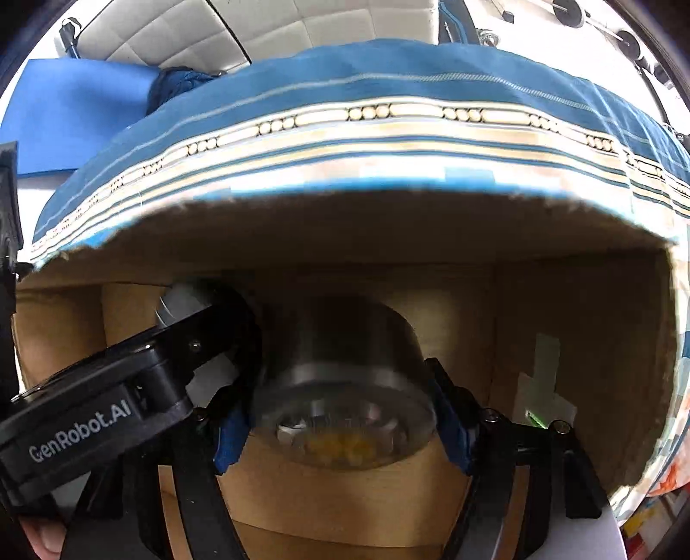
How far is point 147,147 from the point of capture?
144 mm

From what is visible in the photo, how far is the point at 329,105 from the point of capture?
0.396 feet

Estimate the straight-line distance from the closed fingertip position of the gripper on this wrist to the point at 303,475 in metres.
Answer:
0.100

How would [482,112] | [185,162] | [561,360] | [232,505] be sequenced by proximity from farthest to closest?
1. [232,505]
2. [185,162]
3. [482,112]
4. [561,360]

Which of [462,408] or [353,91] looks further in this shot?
[353,91]

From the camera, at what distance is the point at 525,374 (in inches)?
3.80

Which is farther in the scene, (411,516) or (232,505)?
(232,505)

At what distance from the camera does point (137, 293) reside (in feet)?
0.518

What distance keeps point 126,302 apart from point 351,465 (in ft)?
0.658

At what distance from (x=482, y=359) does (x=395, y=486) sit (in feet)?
0.348

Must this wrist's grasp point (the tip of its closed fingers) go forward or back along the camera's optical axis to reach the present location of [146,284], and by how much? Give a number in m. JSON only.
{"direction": "forward", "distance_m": 0.023}

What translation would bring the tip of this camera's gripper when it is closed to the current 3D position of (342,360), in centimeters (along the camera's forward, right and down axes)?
(-5.2, -0.1, -1.7)

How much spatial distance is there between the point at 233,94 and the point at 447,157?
0.464 ft

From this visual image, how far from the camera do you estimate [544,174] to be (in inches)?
4.15

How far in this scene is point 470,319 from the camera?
0.412 ft

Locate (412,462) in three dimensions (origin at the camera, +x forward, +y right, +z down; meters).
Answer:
(0.141, 0.045, 0.108)

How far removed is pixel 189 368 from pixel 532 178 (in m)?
0.187

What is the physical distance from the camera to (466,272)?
123 millimetres

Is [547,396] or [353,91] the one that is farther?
[353,91]

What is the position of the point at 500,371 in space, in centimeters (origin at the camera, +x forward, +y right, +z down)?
(11.9, 8.4, 4.1)

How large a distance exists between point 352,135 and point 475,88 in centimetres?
8.0

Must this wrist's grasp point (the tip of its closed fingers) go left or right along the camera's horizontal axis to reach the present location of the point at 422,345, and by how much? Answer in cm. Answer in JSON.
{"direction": "right", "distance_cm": 4.0}

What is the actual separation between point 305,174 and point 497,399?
15.9cm

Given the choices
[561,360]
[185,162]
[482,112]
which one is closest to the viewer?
[561,360]

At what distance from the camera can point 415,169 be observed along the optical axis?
0.393 ft

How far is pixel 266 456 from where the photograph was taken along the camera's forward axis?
158 mm

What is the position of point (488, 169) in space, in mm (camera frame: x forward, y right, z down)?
(113, 76, -65)
